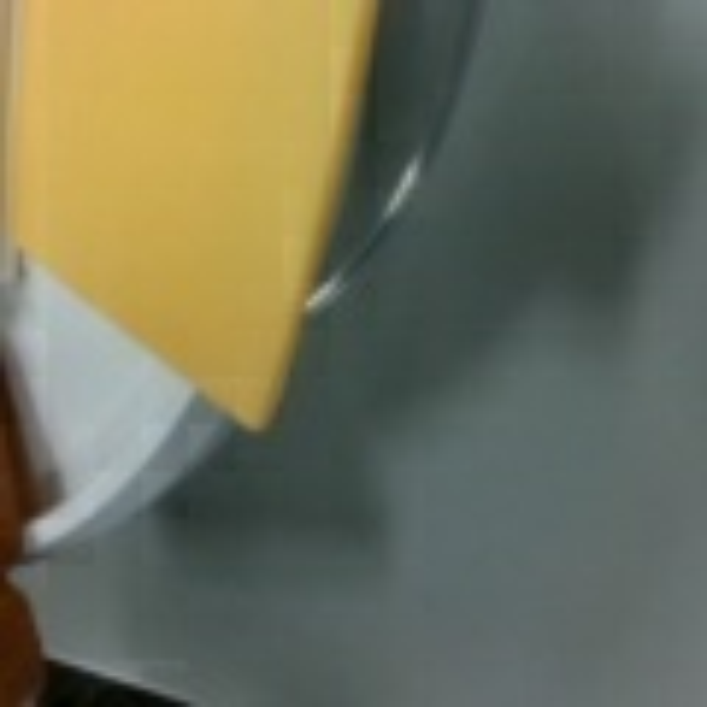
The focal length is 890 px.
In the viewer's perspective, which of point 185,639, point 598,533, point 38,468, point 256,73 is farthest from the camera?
point 185,639

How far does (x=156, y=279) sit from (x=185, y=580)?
0.598ft

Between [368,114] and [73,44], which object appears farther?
[368,114]

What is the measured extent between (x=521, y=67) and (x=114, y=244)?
109 millimetres

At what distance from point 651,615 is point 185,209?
16.1 cm

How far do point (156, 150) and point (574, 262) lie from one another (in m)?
0.11

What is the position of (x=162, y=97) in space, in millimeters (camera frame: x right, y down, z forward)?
(-31, -40, 126)

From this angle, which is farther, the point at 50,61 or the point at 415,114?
the point at 415,114

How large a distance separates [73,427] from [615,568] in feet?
0.45

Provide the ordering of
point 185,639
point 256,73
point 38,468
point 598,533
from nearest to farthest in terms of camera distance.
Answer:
1. point 256,73
2. point 38,468
3. point 598,533
4. point 185,639

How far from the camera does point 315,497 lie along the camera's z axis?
26.5cm

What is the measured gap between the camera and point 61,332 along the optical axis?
0.541 feet

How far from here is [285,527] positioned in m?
0.27

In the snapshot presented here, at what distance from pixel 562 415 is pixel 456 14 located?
0.10 metres

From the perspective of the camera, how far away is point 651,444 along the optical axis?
215 mm

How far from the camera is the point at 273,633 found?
285 mm

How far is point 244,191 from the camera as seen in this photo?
0.396 feet

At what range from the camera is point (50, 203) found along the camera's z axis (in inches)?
5.84

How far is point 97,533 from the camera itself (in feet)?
0.58

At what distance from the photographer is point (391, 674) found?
268 millimetres

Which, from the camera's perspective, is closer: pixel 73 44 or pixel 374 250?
pixel 73 44

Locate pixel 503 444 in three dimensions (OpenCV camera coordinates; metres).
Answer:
(0.032, 0.017, 0.232)

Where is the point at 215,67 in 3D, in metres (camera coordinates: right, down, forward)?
(-0.022, -0.041, 0.119)
